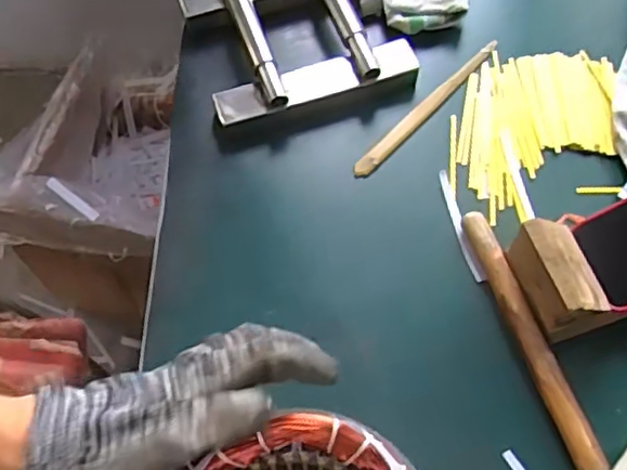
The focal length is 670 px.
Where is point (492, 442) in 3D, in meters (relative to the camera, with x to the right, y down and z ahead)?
(0.134, 0.155, 0.502)

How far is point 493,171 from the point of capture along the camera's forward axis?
0.613m

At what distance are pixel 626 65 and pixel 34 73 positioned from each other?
1.320 meters

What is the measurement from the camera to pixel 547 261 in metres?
0.497

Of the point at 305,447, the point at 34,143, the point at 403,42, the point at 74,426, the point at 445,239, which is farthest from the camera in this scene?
the point at 34,143

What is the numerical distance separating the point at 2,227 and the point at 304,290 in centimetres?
58.3

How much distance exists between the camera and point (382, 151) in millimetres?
624

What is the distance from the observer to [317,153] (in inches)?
24.71

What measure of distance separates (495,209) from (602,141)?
0.127 metres

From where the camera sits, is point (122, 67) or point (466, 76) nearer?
point (466, 76)

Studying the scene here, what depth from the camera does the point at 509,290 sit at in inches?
21.35

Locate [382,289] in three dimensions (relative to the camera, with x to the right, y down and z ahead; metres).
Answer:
(0.058, 0.046, 0.559)

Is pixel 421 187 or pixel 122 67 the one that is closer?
pixel 421 187

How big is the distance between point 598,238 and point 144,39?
126.2cm

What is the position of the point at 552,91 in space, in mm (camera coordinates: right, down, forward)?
(235, -141, 656)

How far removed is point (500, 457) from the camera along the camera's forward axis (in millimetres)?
497

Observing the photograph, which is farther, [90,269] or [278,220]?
[90,269]

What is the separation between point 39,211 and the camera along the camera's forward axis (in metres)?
0.935

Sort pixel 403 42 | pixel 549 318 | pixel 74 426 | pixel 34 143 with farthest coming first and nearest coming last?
1. pixel 34 143
2. pixel 403 42
3. pixel 549 318
4. pixel 74 426

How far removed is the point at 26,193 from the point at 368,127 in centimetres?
54.2

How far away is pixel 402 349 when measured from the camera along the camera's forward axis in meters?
0.537

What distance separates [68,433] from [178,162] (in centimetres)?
36.3

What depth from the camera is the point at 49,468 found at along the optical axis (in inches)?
11.42
